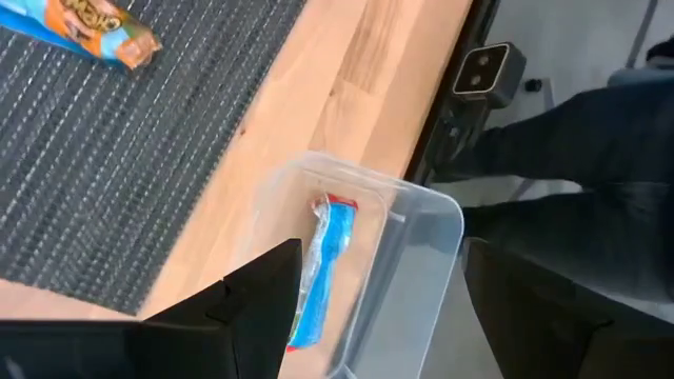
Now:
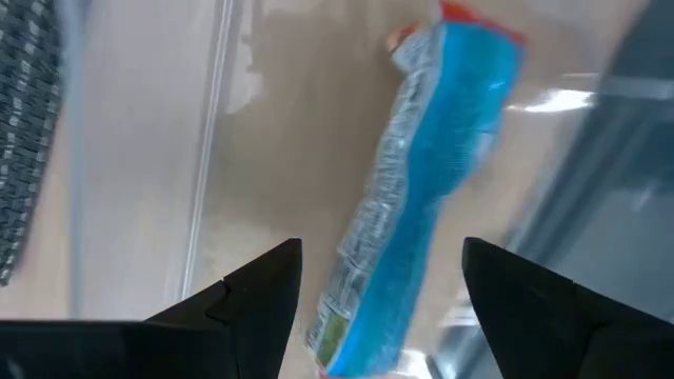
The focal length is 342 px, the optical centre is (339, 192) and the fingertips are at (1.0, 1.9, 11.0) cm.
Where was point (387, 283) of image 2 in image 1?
[315, 296]
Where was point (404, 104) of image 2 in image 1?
[316, 231]
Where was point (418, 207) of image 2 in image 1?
[326, 264]
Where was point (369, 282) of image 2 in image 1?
[308, 296]
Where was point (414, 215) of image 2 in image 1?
[324, 267]
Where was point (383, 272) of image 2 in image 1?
[314, 291]
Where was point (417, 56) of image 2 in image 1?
[322, 214]
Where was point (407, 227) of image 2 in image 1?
[322, 272]
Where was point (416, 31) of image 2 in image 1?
[321, 204]
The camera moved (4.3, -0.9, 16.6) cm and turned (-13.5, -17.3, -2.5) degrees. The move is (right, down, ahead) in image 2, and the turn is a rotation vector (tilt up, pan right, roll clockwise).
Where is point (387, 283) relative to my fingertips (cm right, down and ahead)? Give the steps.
Same point in image 1: (315, 296)
Lens distortion: small
Without the rotation = (315, 296) rotated by (13.5, 17.3, 2.5) degrees = (416, 214)
Disparity in y = 214 − 283 = -69 px
Pixels from centre = 214 − 192 = 22 px
Depth = (focal length × move down − pixels from centre × move ahead) ÷ disparity = (342 × (-0.9) − 22 × 16.6) ÷ (-69) = (-307.8 − 365.2) ÷ (-69) = -673 ÷ (-69) = 9.8 cm
Right of the camera = (x − centre x) × depth ÷ focal length = (387 − 339) × 9.8 ÷ 342 = 1.4 cm
Down from the camera = (y − centre y) × depth ÷ focal length = (283 − 192) × 9.8 ÷ 342 = 2.6 cm
From the fingertips = (right, down, depth) − fingertips = (1.4, 2.6, 9.8) − (1.0, 1.9, 11.0) = (0.4, 0.7, -1.2) cm
Between the fingers? yes
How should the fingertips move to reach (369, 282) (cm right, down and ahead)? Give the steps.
Same point in image 1: (308, 296)
Lens distortion: small
Without the rotation = (308, 296) rotated by (13.5, 17.3, 2.5) degrees = (409, 214)
Disparity in y = 214 − 282 = -68 px
Pixels from centre = 214 − 192 = 22 px
Depth = (focal length × move down − pixels from centre × move ahead) ÷ disparity = (342 × (-0.9) − 22 × 16.6) ÷ (-68) = (-307.8 − 365.2) ÷ (-68) = -673 ÷ (-68) = 9.9 cm
Right of the camera = (x − centre x) × depth ÷ focal length = (369 − 339) × 9.9 ÷ 342 = 0.9 cm
Down from the camera = (y − centre y) × depth ÷ focal length = (282 − 192) × 9.9 ÷ 342 = 2.6 cm
From the fingertips = (right, down, depth) − fingertips = (0.9, 2.6, 9.9) − (1.0, 1.9, 11.0) = (-0.1, 0.7, -1.1) cm
Between the fingers? yes
